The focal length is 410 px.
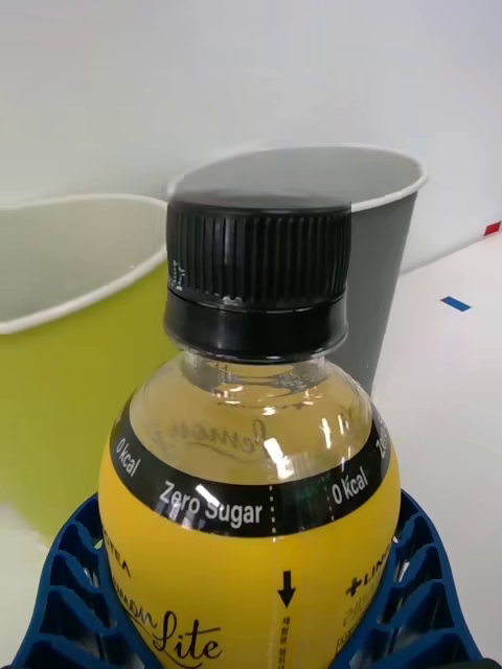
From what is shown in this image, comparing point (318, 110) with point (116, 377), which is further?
point (318, 110)

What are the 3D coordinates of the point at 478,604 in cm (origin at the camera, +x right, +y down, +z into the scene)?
(15.2, 17.9, 27.1)

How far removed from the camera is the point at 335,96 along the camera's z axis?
1.417 feet

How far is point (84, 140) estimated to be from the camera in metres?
0.335

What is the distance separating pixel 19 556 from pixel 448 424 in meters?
0.396

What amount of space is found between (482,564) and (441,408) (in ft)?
0.512

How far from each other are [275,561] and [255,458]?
0.019 m

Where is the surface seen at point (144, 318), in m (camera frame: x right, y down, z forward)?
(-0.058, -0.010, 0.226)

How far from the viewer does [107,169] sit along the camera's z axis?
35.4cm

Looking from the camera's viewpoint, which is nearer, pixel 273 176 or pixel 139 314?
pixel 139 314

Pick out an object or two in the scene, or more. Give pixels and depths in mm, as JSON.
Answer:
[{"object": "yellow bottle", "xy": [252, 501], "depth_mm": 76}]

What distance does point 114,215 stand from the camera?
1.085ft

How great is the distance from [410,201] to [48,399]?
0.261 m

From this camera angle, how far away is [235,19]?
35.5cm

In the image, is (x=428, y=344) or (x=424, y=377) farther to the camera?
(x=428, y=344)

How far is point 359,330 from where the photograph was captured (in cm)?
33.7

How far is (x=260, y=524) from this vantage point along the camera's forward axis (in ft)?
0.245

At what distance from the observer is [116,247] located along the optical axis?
340 mm
